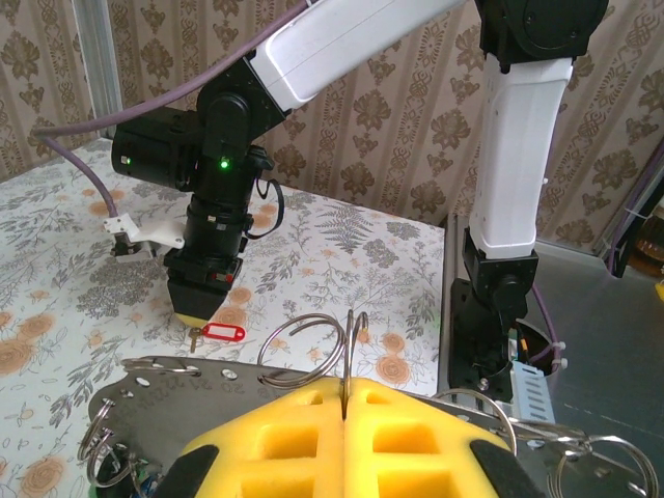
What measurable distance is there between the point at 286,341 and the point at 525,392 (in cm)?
28.4

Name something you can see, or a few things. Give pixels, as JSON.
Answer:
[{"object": "keyring", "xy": [312, 334]}]

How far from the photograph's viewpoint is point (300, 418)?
0.071m

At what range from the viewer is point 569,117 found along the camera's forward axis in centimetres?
64.7

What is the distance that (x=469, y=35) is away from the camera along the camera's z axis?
61.5 centimetres

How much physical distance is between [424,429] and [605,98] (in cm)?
73.1

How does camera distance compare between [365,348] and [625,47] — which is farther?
[625,47]

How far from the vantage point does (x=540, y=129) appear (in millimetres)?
349

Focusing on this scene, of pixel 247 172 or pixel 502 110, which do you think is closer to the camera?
pixel 502 110

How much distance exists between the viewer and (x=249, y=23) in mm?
688

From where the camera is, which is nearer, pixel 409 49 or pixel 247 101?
pixel 247 101

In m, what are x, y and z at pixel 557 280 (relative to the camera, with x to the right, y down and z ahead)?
(0.369, 0.051, 0.666)

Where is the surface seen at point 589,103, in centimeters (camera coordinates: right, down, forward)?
(39.9, -23.0, 62.8)

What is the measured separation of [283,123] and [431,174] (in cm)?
29.6

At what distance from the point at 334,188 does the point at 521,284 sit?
469 mm

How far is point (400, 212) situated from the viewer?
815 mm

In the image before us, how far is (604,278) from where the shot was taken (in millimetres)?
691

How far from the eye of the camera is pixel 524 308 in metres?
0.454
